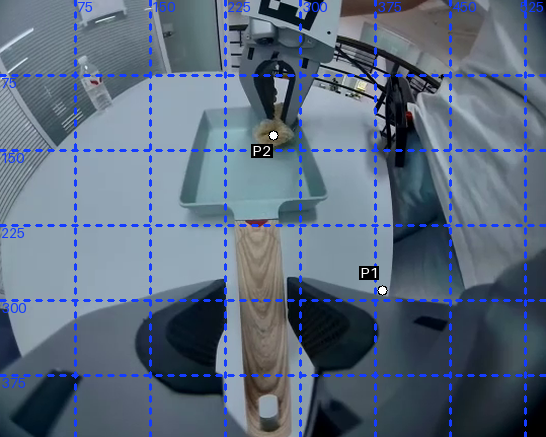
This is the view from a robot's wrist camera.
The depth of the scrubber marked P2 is 19 cm.
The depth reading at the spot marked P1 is 14 cm.
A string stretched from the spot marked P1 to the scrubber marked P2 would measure 23 cm.
